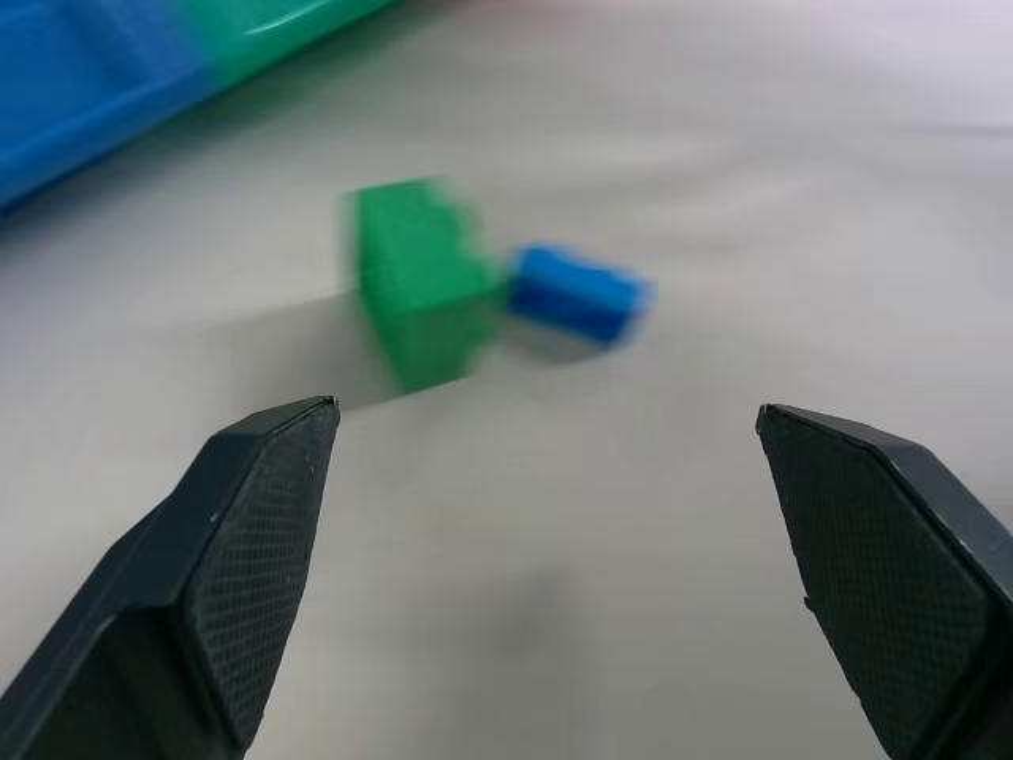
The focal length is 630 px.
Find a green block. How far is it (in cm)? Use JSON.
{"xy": [431, 288], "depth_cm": 12.9}
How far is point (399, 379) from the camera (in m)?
0.148
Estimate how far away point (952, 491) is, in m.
0.067
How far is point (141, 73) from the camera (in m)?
0.139
